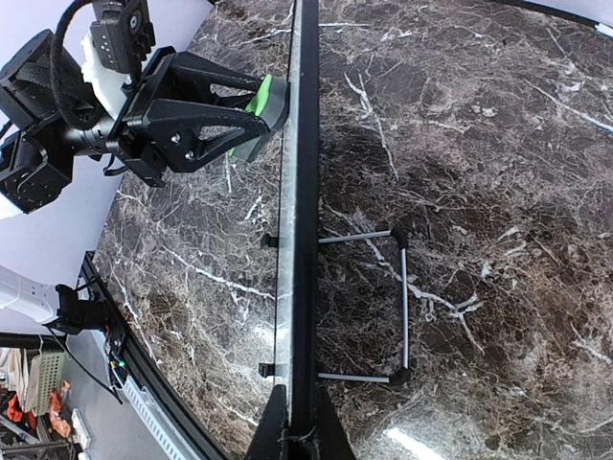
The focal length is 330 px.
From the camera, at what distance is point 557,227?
0.236 m

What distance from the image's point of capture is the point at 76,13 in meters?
0.465

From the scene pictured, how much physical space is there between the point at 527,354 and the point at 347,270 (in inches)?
8.01

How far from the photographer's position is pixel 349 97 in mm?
385

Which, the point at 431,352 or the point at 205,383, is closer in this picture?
the point at 431,352

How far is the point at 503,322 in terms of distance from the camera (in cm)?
25.1

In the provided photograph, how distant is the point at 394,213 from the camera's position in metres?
0.329

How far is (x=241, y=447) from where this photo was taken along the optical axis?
0.369 meters

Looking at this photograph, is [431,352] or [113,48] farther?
[431,352]

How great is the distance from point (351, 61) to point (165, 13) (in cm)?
51.7

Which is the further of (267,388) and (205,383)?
(205,383)

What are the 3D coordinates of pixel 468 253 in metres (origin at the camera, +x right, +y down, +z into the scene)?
(0.161, 0.021, 0.281)

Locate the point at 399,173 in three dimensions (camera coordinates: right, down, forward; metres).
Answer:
(0.108, -0.060, 0.333)

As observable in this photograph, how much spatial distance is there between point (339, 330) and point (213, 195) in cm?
27.5

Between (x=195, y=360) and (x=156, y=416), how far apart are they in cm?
16.3

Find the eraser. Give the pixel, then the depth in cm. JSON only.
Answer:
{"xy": [263, 96], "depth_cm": 20.0}

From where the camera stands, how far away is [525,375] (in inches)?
8.97

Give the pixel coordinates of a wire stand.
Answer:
(405, 299)

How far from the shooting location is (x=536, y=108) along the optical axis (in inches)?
10.20
